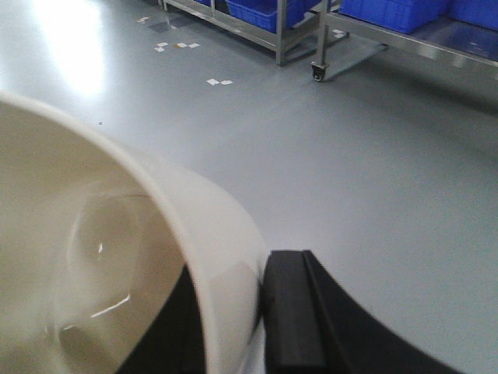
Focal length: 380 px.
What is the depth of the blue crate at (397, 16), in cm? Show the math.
Physical span ≈ 39.3 cm
Opposite edges: (352, 16), (437, 16)
Span in pixels = 437 − 352 = 85 px
Distance from the camera = focal length × physical span / span in pixels = 380 × 39.3 / 85 = 175.7 cm
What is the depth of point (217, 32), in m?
2.655
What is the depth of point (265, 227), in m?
1.370
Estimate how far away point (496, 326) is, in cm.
110.1
